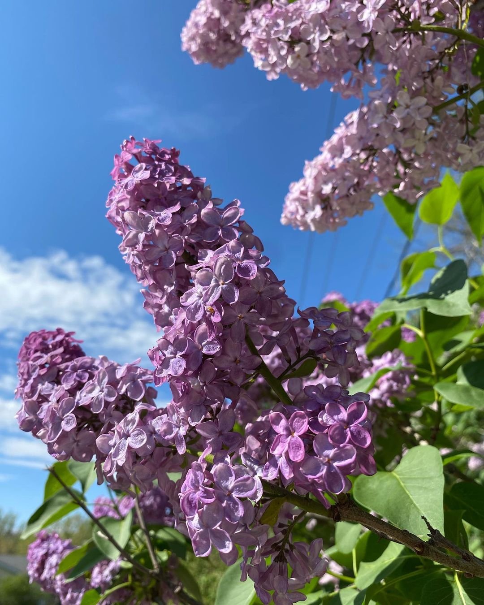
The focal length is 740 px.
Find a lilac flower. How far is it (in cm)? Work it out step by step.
Position in the image: (329, 464)
Endpoints: (313, 442), (347, 486)
Apparent size = √((347 - 313)² + (486 - 442)²) = 56 px
True size ≈ 1.6 cm
Depth = focal length · true size / apparent size = 740 · 1.6 / 56 = 21.1 cm
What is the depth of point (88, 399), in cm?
26.9
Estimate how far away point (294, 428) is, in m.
0.228
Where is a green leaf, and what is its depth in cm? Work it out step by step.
Position in the image: (438, 294)
Endpoints: (375, 312), (468, 284)
Apparent size = √((468 - 375)² + (312 - 284)²) = 97 px
True size ≈ 5.4 cm
Depth = focal length · true size / apparent size = 740 · 5.4 / 97 = 41.2 cm
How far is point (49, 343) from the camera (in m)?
0.313
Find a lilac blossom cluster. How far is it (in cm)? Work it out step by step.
Position in the image: (224, 364)
Endpoints: (155, 142), (289, 589)
Apparent size = √((289 - 155)² + (589 - 142)²) = 467 px
True size ≈ 15.7 cm
Depth = focal length · true size / apparent size = 740 · 15.7 / 467 = 24.9 cm
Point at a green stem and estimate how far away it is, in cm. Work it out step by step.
Position in the image: (269, 375)
Endpoints: (245, 336), (288, 404)
Apparent size = √((288 - 245)² + (404 - 336)²) = 80 px
True size ≈ 2.8 cm
Depth = focal length · true size / apparent size = 740 · 2.8 / 80 = 25.9 cm
